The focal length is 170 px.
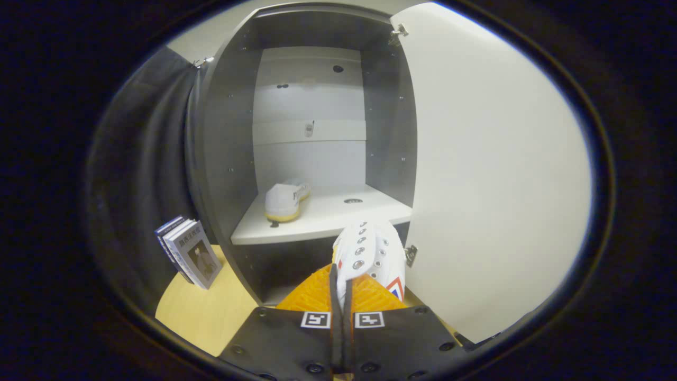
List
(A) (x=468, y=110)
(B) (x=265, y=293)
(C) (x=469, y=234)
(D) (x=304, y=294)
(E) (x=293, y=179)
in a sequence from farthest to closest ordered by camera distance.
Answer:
(E) (x=293, y=179) > (B) (x=265, y=293) > (C) (x=469, y=234) > (A) (x=468, y=110) > (D) (x=304, y=294)

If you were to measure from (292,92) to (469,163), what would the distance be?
483 mm

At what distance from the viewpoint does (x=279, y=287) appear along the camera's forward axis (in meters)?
0.322

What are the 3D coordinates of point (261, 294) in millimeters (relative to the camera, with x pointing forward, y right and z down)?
(278, -170, 232)

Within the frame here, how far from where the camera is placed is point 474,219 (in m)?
0.186

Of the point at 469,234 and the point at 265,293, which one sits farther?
the point at 265,293

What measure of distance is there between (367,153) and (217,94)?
440mm

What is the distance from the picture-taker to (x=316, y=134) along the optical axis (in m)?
0.462

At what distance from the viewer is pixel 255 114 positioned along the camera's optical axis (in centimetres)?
39.0

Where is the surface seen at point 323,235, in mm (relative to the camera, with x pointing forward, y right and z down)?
(261, -30, 68)

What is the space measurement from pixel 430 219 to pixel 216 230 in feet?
1.102

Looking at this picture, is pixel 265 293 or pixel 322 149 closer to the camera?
pixel 265 293

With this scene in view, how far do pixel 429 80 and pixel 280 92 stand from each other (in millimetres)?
396

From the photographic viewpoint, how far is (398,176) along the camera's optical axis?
0.376m

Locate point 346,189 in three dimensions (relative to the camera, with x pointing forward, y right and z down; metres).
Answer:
(0.493, 0.009, -0.027)

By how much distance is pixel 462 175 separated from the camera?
20.1 centimetres

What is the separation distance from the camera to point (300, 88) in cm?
40.0

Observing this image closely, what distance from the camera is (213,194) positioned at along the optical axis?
0.601ft

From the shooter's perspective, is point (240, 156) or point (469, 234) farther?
point (240, 156)

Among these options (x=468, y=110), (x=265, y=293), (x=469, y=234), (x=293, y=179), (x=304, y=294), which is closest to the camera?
(x=304, y=294)

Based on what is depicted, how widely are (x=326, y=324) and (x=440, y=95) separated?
326 millimetres

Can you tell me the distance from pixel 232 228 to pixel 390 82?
1.562 ft

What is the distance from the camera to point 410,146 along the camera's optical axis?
31.1 centimetres
